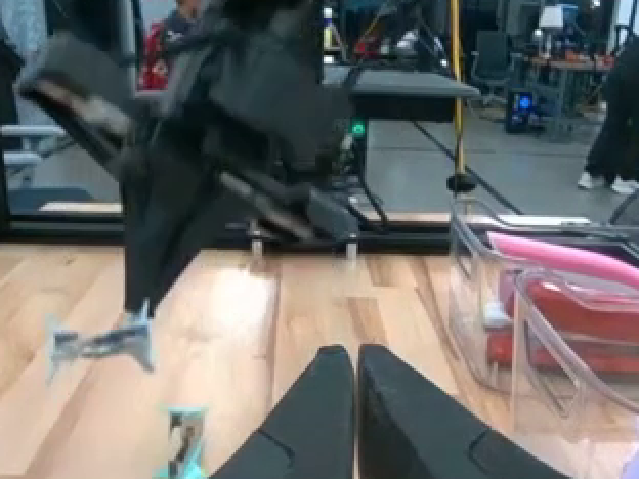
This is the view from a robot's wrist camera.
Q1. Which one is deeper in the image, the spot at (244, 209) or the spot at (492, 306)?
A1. spot at (492, 306)

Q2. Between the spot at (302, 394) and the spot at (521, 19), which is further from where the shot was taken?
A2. spot at (521, 19)

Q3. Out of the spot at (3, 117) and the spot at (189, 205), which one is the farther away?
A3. spot at (3, 117)

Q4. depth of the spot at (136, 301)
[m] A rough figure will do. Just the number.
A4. 0.32

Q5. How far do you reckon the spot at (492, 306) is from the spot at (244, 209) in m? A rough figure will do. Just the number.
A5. 0.21

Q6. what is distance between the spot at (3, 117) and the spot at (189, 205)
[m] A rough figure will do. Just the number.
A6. 0.52

